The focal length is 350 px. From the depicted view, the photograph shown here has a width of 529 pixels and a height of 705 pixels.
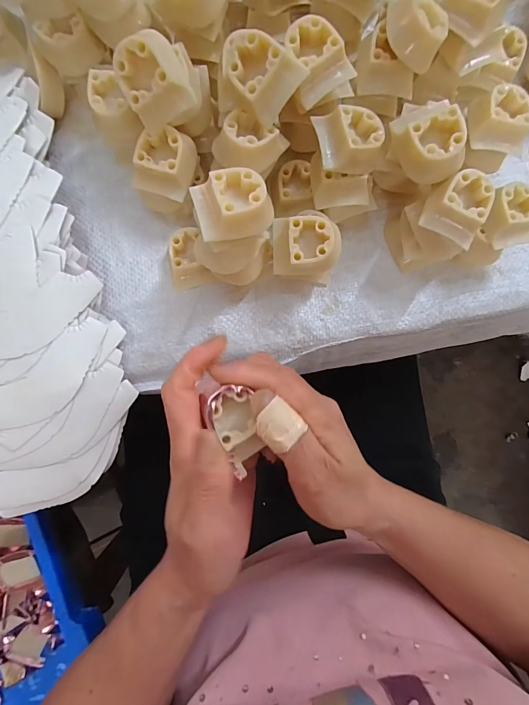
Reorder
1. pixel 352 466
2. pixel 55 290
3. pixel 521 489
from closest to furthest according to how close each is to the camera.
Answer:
pixel 352 466 → pixel 55 290 → pixel 521 489

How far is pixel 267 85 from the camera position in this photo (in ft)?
0.667

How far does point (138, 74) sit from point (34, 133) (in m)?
0.099

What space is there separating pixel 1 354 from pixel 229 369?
0.162m

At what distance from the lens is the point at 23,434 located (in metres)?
0.239

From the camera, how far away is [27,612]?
40.4 centimetres

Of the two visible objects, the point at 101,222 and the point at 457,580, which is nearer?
the point at 457,580

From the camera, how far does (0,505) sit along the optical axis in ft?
0.819

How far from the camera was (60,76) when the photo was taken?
0.260 m

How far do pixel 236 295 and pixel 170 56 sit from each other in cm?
14.7

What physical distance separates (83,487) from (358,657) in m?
0.208

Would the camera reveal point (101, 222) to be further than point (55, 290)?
Yes

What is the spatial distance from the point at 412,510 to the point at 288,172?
0.251 m

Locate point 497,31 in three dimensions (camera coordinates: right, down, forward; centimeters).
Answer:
(15.5, -21.3, 23.2)

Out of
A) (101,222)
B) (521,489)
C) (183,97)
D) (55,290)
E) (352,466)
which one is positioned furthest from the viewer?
(521,489)

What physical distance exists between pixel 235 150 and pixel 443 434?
0.990 metres

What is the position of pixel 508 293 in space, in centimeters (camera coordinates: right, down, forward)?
(19.3, -4.6, 27.6)

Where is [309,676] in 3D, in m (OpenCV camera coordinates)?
(0.026, 0.190, 0.204)

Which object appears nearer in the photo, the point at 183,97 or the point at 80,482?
the point at 183,97

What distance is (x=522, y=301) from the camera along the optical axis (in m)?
0.277

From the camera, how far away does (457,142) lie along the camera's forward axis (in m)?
0.207

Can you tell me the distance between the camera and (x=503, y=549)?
0.735ft

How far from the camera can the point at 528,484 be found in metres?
0.992
